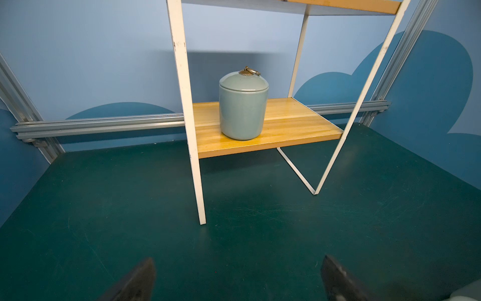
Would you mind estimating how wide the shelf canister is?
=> 2.7 inches
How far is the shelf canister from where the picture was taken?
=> 9.2 inches
